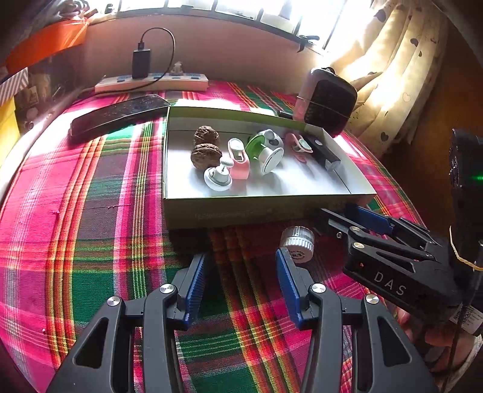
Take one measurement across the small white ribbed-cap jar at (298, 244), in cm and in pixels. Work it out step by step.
Real size ≈ 2.6 cm
Opposite edges: (279, 244), (314, 245)
Apparent size = √((314 - 279)² + (245 - 244)²) = 35 px
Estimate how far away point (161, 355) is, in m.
0.04
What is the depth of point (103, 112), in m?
0.20
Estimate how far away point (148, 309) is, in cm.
6.1
